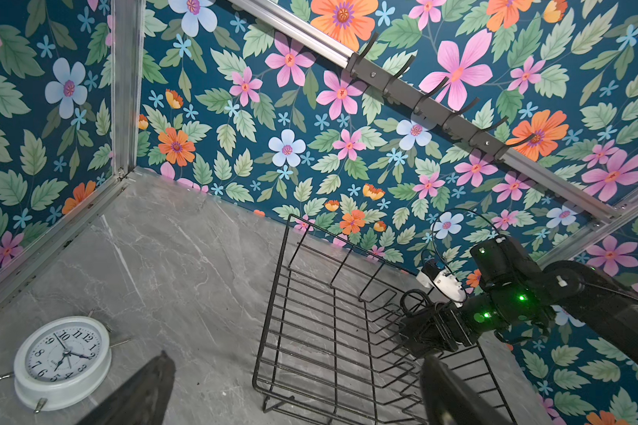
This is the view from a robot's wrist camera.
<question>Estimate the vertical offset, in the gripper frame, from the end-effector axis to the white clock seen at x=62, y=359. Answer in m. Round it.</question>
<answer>0.17 down</answer>
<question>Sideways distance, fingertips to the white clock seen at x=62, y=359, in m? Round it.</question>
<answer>0.26 to the left</answer>
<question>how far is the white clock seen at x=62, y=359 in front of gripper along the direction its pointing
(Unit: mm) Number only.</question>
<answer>137</answer>
